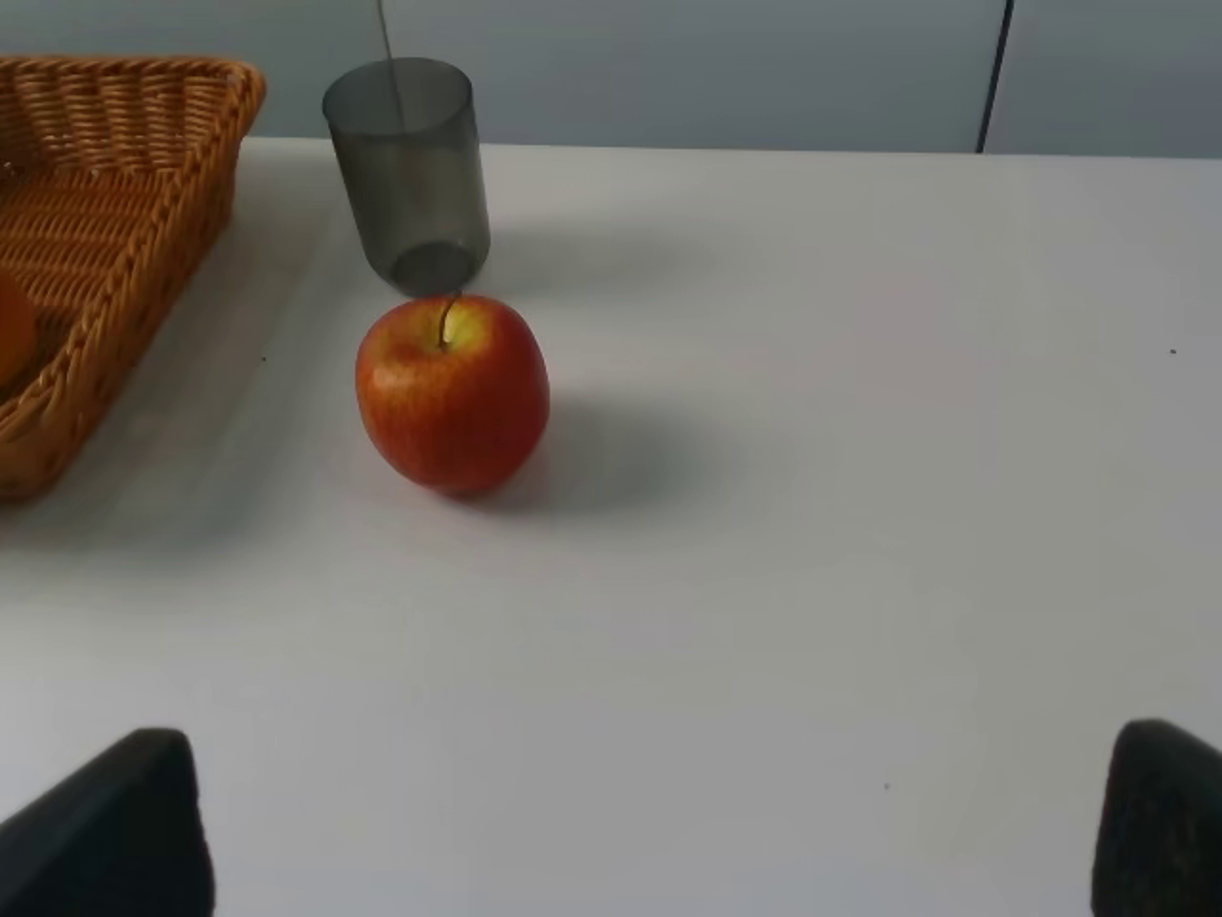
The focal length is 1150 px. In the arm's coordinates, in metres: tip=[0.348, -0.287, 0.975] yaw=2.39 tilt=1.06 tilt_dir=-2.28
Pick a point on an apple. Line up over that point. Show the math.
Apple: at (451, 373)
Spot straight below the gripper: below the picture
Offset right in the picture ~ -0.079 m
Offset up in the picture ~ 0.251 m
Picture right, in the arm's axes = (cos(yaw), sin(yaw)) = (cos(2.39), sin(2.39)) = (-0.731, 0.683)
Picture up, in the arm's axes = (-sin(yaw), cos(yaw)) = (-0.683, -0.731)
Move = offset right * picture right + offset up * picture up = -0.079 * (-0.731, 0.683) + 0.251 * (-0.683, -0.731) = (-0.114, -0.237) m
Target = tip + move = (0.348, -0.287) + (-0.114, -0.237) = (0.234, -0.524) m
Distance to move = sqrt((-0.114)**2 + (-0.237)**2) = 0.263 m
Lined up before moving (within 0.02 m)? 0.263 >= 0.02, so no
